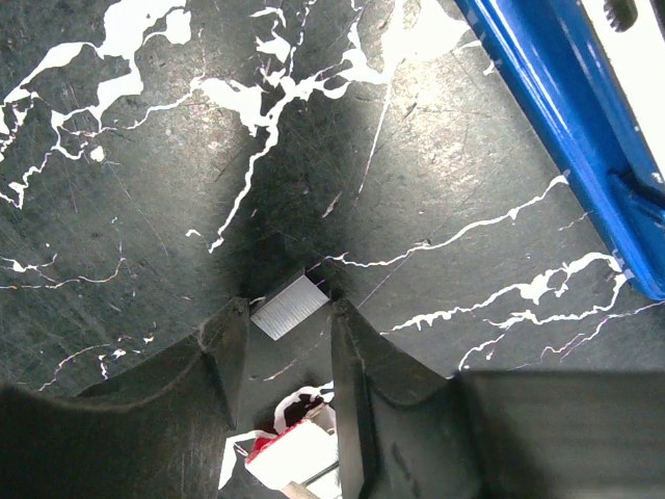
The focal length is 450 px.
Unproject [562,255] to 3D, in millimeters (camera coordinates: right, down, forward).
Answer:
(72, 2, 145)

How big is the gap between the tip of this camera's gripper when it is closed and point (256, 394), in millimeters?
44

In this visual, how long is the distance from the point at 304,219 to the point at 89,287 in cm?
7.7

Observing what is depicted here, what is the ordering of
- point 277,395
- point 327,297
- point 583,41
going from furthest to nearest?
point 277,395 > point 327,297 > point 583,41

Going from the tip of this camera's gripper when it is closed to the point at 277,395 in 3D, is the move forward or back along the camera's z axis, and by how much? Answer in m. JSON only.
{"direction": "forward", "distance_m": 0.021}

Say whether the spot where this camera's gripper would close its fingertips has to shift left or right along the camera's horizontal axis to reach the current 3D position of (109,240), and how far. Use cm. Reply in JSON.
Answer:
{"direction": "left", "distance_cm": 5.6}

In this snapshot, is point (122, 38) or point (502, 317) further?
point (502, 317)

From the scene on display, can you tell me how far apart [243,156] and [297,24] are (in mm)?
38

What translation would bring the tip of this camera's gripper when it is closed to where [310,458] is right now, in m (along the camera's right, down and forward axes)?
(0.007, 0.061, 0.022)

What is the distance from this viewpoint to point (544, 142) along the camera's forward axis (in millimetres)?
128

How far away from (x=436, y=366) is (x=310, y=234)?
0.226 ft

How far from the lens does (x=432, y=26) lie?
0.380 feet

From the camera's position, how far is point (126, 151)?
0.419ft

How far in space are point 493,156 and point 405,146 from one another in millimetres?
25

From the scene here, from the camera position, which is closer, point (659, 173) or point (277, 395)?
point (659, 173)

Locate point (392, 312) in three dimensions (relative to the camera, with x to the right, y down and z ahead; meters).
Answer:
(0.020, 0.021, 0.154)

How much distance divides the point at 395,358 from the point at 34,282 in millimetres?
126

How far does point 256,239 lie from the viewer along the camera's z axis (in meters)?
0.141

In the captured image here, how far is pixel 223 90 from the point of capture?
0.398 feet

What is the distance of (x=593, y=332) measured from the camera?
158 millimetres

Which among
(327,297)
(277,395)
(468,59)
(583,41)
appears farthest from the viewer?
(277,395)

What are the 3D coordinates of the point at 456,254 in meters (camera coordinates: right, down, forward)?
(0.039, 0.002, 0.145)

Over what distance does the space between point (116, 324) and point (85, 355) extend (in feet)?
0.065

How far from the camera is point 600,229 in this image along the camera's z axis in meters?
0.139

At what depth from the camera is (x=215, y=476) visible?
0.320 feet

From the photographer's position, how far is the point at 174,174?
0.131 metres

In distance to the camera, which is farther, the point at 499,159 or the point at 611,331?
the point at 611,331
